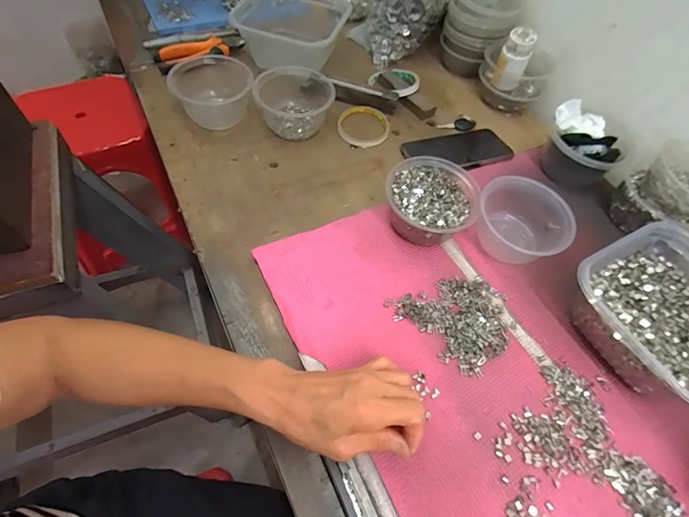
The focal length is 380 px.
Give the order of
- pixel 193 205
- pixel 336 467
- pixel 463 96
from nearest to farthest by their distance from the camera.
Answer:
pixel 336 467 < pixel 193 205 < pixel 463 96

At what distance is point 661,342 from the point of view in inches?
15.60

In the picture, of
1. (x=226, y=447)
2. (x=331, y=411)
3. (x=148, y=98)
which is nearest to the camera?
(x=331, y=411)

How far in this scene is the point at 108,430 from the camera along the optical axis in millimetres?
822

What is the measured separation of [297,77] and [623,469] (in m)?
0.63

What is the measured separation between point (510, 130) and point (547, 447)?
505mm

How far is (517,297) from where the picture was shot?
0.46 meters

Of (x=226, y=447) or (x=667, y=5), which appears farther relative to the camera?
(x=226, y=447)

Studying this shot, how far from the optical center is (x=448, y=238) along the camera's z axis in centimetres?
47.3

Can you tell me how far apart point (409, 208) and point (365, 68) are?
405 millimetres

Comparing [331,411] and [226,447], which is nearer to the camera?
[331,411]

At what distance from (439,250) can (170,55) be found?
542mm

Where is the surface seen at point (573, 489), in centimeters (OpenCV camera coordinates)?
(20.9, 21.1, 35.0)

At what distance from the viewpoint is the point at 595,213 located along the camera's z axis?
0.55m

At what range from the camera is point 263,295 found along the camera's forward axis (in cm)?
43.8

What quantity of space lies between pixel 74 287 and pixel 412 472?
481 millimetres

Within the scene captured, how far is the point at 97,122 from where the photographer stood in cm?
92.0

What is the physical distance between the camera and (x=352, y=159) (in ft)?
1.88

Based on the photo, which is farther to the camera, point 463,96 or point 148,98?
point 463,96

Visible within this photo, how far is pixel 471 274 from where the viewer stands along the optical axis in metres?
0.47

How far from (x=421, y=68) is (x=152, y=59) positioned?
0.48 meters

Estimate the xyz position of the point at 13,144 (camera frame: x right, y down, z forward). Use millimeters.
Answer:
(-431, -148, 498)

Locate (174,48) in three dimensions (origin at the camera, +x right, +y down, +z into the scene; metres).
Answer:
(-0.280, -0.346, 0.631)
